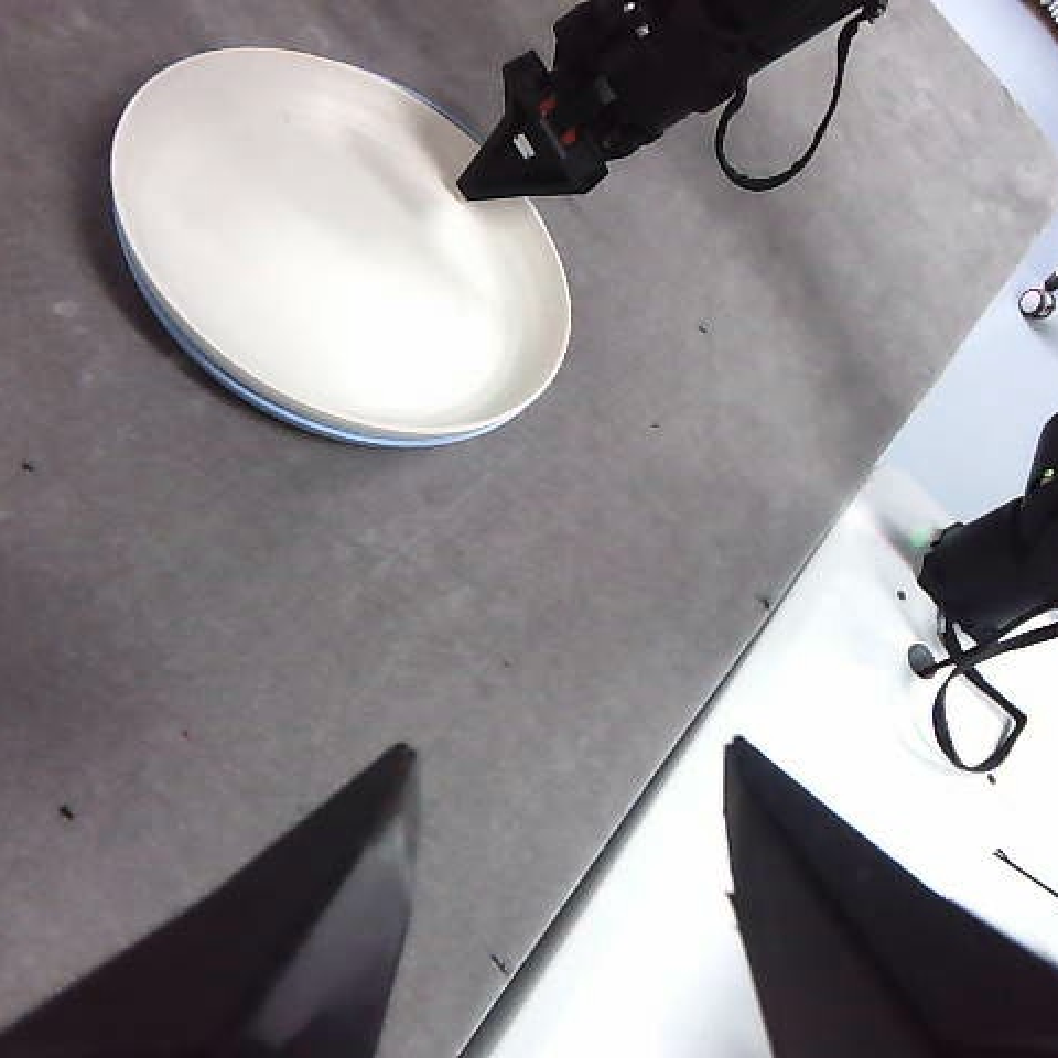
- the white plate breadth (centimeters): 20.4
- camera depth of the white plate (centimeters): 46.0
